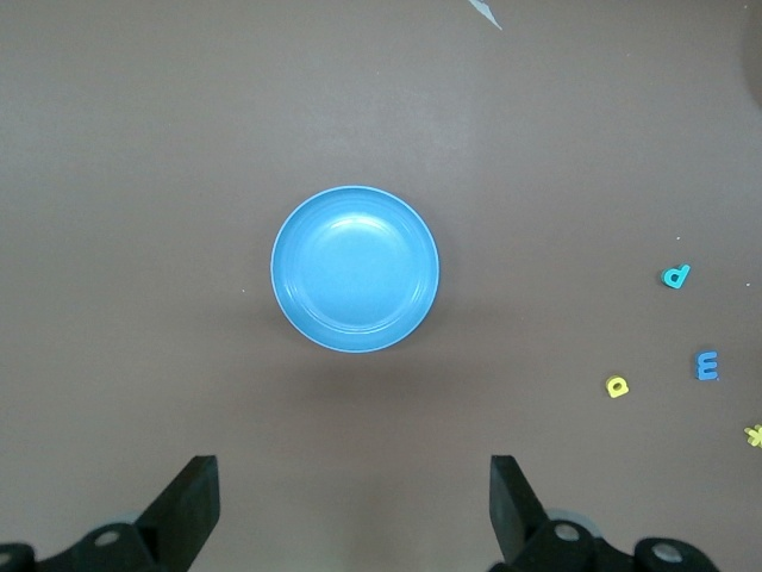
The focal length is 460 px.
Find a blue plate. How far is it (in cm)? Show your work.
Pixel: (354, 268)
Edge pixels: (270, 269), (439, 269)
Size in the image = 439 − 270 = 169 px
True size ≈ 19.8 cm
Distance = focal length × true size ÷ size in the image = 460 × 19.8 ÷ 169 = 53.9 cm
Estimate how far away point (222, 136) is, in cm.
53.5
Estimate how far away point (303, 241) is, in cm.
54.7
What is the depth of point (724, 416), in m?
0.601
